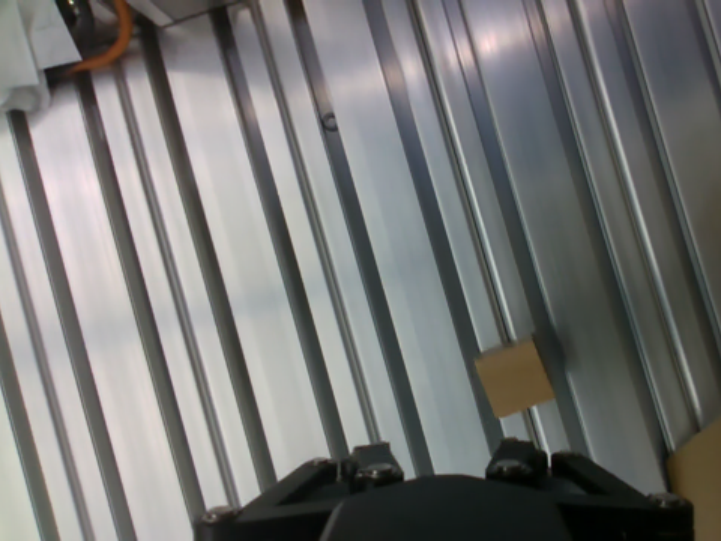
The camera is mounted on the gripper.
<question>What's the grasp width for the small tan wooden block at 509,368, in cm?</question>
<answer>3.0</answer>
